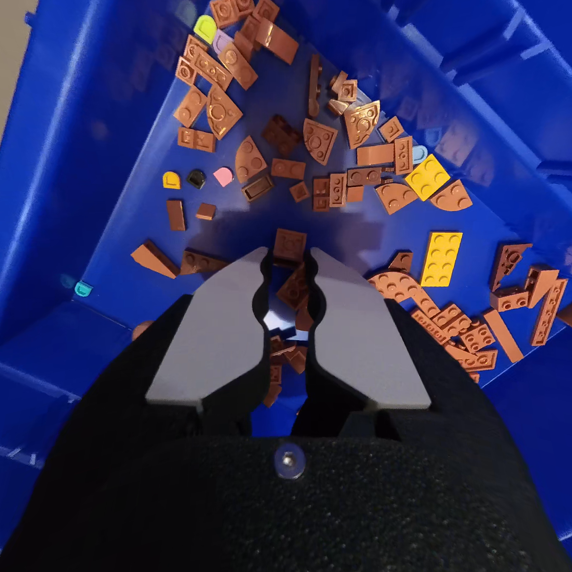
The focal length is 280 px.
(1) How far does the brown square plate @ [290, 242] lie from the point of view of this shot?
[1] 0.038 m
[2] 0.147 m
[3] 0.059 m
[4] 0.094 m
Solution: 2
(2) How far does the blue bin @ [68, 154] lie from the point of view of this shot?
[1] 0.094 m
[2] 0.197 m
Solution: 1
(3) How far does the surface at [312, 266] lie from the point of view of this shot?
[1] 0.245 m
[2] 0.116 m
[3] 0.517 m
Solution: 2
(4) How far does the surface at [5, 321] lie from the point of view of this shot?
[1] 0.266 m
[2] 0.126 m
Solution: 2
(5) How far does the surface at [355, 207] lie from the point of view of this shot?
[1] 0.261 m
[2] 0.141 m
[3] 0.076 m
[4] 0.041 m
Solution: 2
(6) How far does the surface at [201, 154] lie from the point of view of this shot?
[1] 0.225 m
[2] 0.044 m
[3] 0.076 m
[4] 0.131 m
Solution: 4
